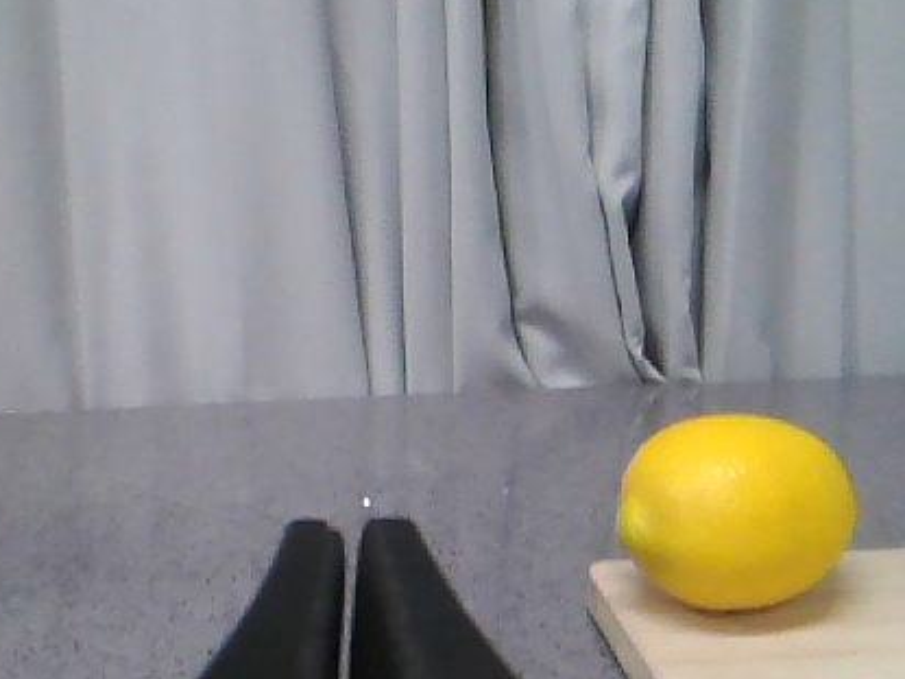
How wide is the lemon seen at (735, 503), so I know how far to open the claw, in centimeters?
7.8 cm.
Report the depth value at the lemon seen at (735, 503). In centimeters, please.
34.7 cm.
